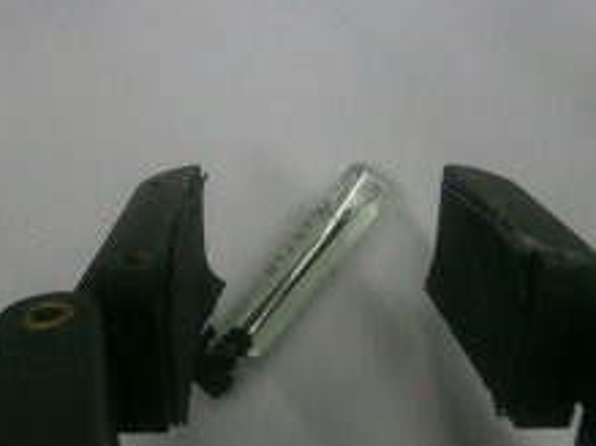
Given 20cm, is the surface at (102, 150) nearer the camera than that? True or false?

True.

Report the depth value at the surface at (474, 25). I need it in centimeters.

Approx. 13.4cm.

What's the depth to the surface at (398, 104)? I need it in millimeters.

Approx. 129mm.

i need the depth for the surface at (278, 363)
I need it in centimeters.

Approx. 11.0cm.

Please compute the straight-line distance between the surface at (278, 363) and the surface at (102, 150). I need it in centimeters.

Approx. 6.3cm.

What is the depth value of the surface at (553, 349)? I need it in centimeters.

Approx. 7.4cm.

